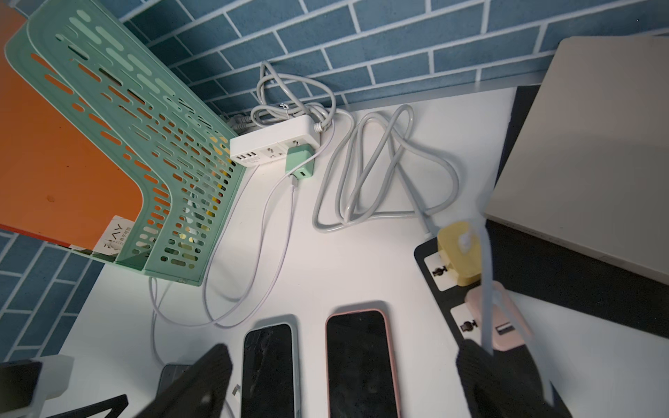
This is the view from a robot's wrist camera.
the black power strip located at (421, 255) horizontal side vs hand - right
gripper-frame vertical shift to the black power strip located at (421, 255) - down 0.056 meters
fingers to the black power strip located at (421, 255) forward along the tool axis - 0.141 meters
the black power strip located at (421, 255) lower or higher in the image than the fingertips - higher
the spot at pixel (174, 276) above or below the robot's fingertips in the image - above
